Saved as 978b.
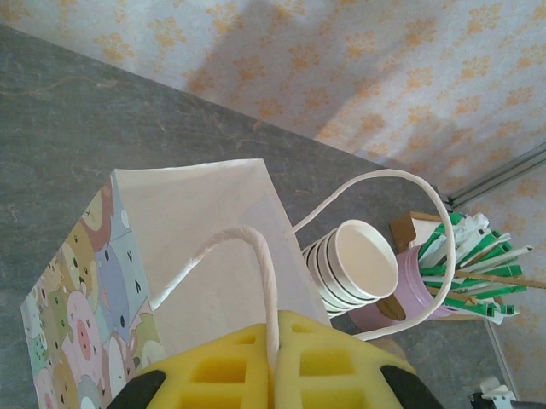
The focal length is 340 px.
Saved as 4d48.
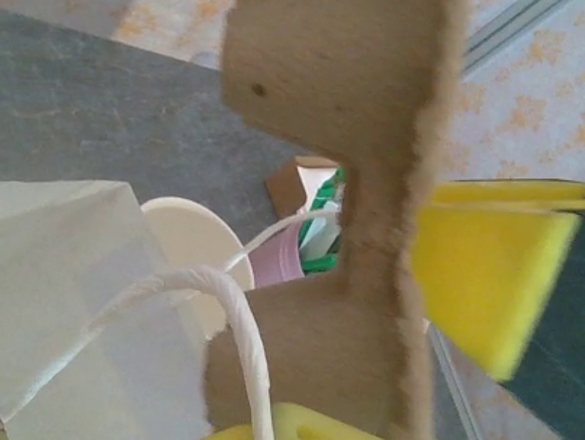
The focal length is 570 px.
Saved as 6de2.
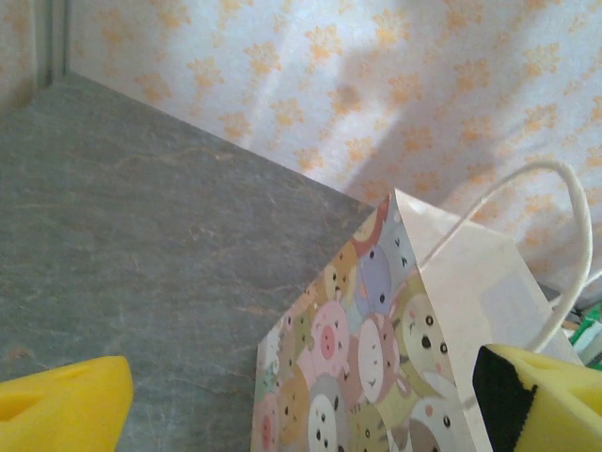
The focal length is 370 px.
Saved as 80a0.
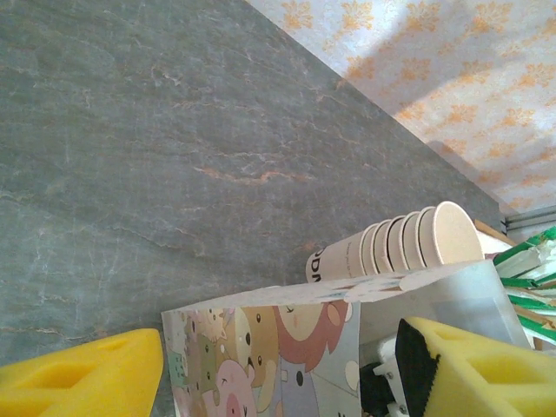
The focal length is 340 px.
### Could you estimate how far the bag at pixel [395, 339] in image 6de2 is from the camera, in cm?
about 21.6 cm

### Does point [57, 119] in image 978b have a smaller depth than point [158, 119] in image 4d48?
yes

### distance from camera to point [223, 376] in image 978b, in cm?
about 7.1 cm

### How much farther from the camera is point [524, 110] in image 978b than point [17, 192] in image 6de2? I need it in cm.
26.9 cm

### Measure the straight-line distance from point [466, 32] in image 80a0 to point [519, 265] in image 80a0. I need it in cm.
about 35.6 cm

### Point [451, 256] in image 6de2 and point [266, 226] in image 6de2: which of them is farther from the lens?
point [266, 226] in image 6de2

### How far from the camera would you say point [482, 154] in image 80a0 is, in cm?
about 73.0 cm

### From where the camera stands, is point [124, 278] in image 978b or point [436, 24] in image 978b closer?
point [124, 278] in image 978b

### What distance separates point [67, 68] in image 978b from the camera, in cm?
about 51.7 cm

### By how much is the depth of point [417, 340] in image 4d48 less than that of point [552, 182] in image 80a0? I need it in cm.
64.6 cm

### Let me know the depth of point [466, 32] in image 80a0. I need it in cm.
about 51.6 cm

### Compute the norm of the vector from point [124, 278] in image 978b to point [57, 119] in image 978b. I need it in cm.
about 42.3 cm

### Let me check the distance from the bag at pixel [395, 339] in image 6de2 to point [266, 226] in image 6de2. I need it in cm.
about 37.1 cm

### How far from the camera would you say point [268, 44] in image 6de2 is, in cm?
about 54.2 cm

